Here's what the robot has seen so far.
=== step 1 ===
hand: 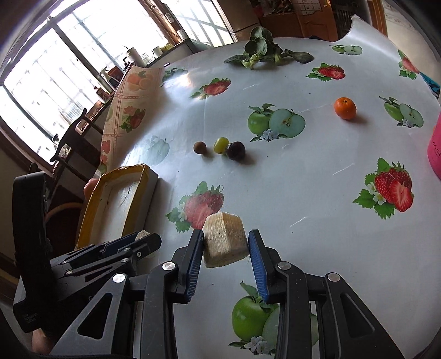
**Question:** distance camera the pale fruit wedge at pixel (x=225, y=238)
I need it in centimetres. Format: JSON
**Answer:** {"answer_cm": 10.9}

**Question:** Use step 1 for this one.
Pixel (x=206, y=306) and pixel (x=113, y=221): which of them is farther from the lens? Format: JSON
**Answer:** {"answer": "pixel (x=113, y=221)"}

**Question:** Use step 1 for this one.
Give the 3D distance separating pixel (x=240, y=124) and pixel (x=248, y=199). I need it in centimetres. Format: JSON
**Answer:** {"answer_cm": 13.2}

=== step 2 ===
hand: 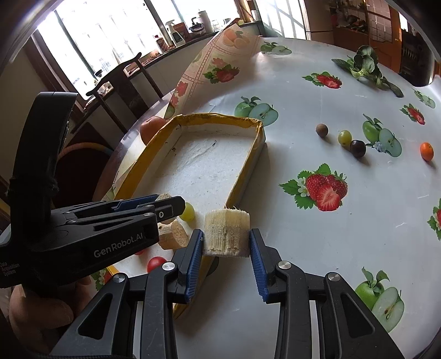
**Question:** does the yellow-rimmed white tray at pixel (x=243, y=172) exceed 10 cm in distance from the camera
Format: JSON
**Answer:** {"answer": true}

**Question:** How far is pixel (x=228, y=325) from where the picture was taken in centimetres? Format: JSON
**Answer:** {"answer_cm": 14.4}

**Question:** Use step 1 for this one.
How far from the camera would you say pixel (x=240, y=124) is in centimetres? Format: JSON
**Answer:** {"answer_cm": 26.5}

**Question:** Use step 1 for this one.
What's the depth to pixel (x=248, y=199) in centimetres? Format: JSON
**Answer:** {"answer_cm": 20.7}

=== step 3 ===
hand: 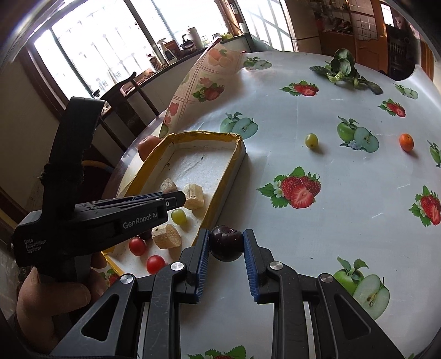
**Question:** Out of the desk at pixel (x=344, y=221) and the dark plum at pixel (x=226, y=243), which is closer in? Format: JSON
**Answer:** {"answer": "dark plum"}

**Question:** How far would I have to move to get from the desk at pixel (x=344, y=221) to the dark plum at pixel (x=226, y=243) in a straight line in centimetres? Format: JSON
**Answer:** {"answer_cm": 16.8}

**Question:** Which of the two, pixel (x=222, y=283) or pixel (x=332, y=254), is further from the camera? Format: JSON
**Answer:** {"answer": "pixel (x=222, y=283)"}

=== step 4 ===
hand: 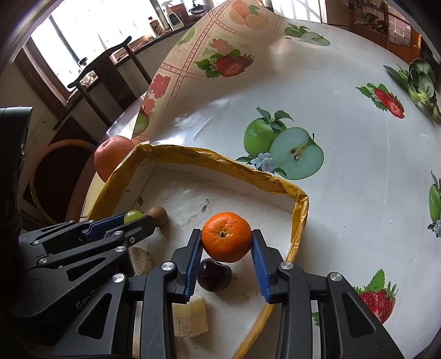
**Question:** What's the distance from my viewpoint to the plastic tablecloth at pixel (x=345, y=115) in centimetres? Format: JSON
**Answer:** {"answer_cm": 14.7}

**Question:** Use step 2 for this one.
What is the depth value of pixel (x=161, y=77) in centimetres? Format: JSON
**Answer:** {"answer_cm": 99.6}

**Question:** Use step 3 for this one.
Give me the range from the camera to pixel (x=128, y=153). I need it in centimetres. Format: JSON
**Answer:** {"answer_cm": 58.3}

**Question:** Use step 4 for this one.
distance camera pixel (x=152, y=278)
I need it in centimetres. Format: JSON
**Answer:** {"answer_cm": 6.5}

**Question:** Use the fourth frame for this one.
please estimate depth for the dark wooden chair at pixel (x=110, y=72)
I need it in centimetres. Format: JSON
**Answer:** {"answer_cm": 62.2}

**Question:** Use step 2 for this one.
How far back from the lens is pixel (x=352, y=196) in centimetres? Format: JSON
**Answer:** {"answer_cm": 17.7}

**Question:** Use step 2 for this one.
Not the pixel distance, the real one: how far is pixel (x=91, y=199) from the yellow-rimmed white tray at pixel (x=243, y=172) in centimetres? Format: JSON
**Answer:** {"answer_cm": 146.7}

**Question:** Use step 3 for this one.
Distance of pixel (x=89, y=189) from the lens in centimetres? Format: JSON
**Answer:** {"answer_cm": 103.3}

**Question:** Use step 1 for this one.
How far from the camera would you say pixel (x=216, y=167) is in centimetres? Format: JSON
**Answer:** {"answer_cm": 25.4}

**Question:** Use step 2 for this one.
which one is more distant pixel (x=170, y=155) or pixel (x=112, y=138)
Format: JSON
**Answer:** {"answer": "pixel (x=112, y=138)"}

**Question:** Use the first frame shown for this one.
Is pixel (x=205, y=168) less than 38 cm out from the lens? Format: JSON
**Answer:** {"answer": true}

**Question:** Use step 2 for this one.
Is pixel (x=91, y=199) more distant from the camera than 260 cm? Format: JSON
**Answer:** {"answer": false}

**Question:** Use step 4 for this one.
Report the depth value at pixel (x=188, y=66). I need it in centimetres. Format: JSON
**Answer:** {"answer_cm": 21.9}

